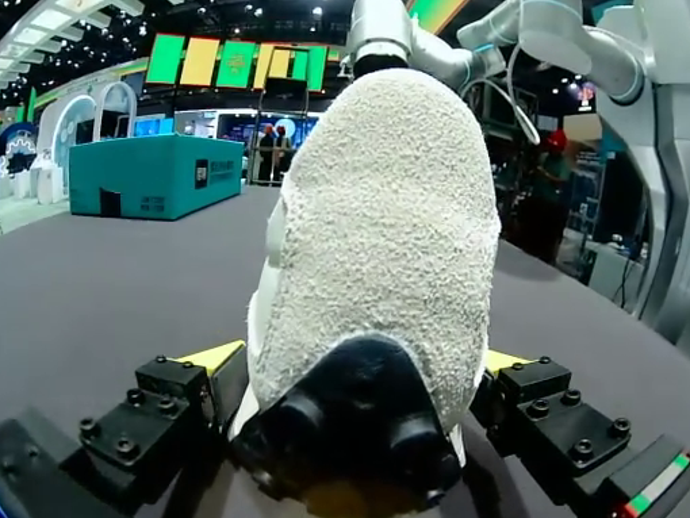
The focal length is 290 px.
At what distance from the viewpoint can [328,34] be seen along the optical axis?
452.8cm

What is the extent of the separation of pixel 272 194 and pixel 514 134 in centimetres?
257.1

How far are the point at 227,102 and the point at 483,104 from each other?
15.454ft

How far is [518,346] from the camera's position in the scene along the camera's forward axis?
172 mm

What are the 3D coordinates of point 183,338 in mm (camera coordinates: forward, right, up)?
(152, -100, -50)

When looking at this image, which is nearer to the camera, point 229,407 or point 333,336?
point 333,336

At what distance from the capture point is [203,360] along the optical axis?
8.4 cm

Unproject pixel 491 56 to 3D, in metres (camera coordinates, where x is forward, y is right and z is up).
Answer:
(0.551, 0.387, 0.545)

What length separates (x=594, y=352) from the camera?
0.154 m

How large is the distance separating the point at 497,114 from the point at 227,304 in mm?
2854

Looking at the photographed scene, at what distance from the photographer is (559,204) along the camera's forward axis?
1.967 metres

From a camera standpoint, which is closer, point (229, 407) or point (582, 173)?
point (229, 407)

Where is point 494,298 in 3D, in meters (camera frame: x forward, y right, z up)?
(0.251, 0.145, -0.040)

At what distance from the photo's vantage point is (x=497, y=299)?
0.819 ft

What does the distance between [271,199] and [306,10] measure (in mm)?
5510

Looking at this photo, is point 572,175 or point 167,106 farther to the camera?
point 167,106

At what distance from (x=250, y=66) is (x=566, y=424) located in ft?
20.119

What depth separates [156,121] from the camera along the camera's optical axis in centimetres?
418.9

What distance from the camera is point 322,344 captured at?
0.180 feet

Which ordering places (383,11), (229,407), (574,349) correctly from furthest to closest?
1. (383,11)
2. (574,349)
3. (229,407)

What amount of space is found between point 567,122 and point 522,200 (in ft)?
7.776

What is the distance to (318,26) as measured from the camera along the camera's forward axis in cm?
433.2

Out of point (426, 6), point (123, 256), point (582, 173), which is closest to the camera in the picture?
point (123, 256)
